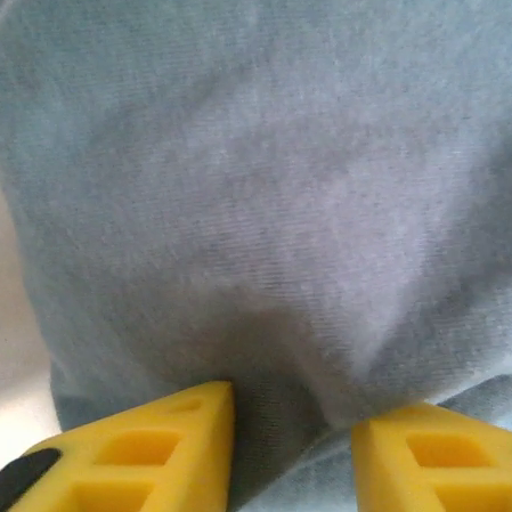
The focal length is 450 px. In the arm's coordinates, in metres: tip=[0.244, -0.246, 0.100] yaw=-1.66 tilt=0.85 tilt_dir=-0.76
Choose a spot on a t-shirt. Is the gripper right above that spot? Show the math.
T-shirt: pixel (356, 192)
Spot straight below the gripper: (292, 405)
Error right in the image ≈ -0.007 m (measured parallel to the ground, though from here the point appears right of the landing spot)
Error up in the image ≈ 0.040 m
Image right, in the arm's axes = (cos(yaw), sin(yaw)) = (cos(-1.66), sin(-1.66)) = (-0.089, -0.996)
Image up, in the arm's axes = (-sin(yaw), cos(yaw)) = (0.996, -0.089)
Move = error right · image right + error up · image up = -0.007 · (-0.089, -0.996) + 0.040 · (0.996, -0.089) = (0.040, 0.003) m
Goal = tip + move = (0.244, -0.246) + (0.040, 0.003) = (0.284, -0.243) m
Distance to move = √(0.040² + 0.003²) = 0.040 m
Lined up (within 0.02 m)? 0.040 ≥ 0.02, so no
